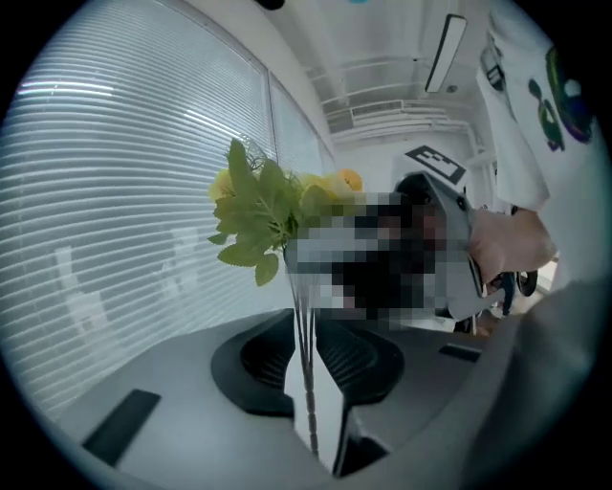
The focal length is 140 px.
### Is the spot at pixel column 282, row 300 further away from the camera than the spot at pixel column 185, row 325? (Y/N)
Y

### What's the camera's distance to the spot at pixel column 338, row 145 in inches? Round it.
roughly 110 in

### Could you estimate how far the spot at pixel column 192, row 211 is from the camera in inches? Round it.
roughly 13 in

